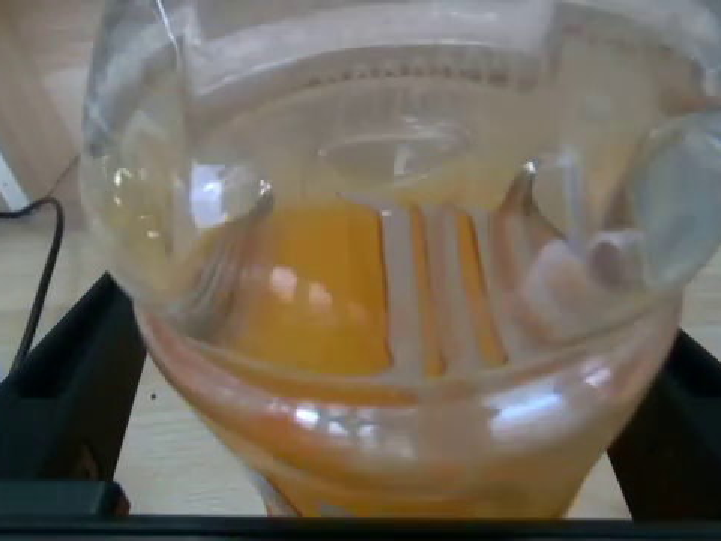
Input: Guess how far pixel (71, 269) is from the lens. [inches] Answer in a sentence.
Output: The z-distance from the camera to pixel (71, 269) is 12.1 inches.
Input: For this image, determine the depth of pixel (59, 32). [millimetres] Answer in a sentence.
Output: The distance between the lens and pixel (59, 32) is 379 millimetres.
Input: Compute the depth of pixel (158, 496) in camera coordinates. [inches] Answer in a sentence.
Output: The estimated depth of pixel (158, 496) from the camera is 7.4 inches.
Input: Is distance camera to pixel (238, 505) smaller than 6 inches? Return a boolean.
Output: false
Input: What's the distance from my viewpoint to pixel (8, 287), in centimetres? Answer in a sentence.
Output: From the lens, pixel (8, 287) is about 29.9 centimetres away.
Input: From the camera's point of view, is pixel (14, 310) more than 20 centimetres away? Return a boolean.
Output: true
